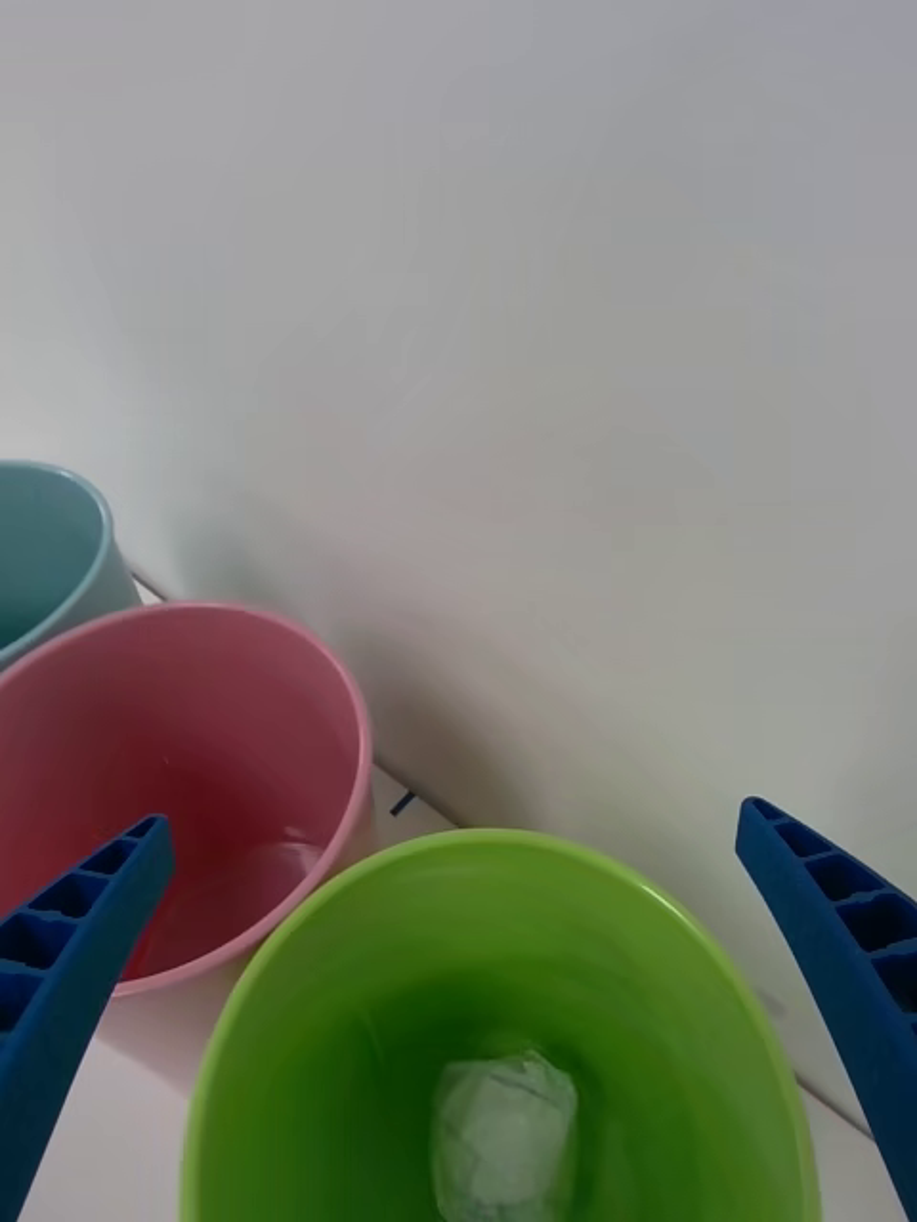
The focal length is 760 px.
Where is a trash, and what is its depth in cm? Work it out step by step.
Pixel: (505, 1129)
Edges: (430, 1137), (575, 1137)
Size in the image = 575 - 430 = 145 px
True size: about 6.7 cm
Distance = focal length * true size / size in the image = 760 * 6.7 / 145 = 35.1 cm
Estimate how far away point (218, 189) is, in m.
0.33
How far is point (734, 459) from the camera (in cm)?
24.0
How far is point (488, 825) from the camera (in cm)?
49.5
